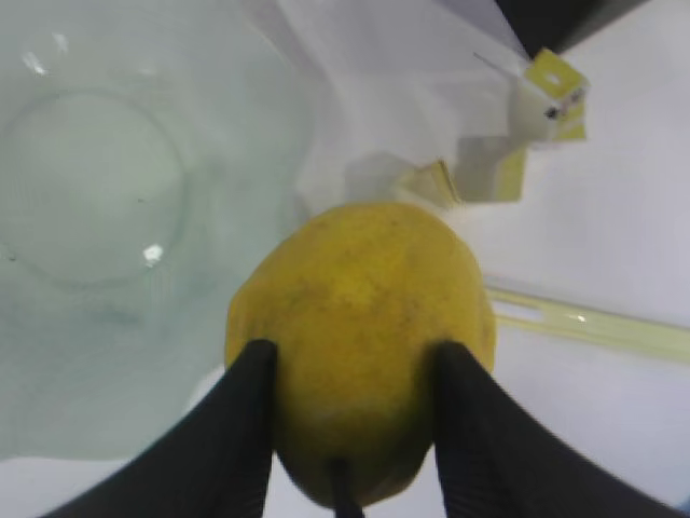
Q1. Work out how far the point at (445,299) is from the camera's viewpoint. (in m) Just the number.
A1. 0.124

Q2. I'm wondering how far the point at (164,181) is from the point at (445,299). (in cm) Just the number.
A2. 16.9

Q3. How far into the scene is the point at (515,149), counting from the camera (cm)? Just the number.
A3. 24.9

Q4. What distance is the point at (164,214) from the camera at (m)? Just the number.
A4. 0.247

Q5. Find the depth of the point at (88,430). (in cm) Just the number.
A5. 25.0

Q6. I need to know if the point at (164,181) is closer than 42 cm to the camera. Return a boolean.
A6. true

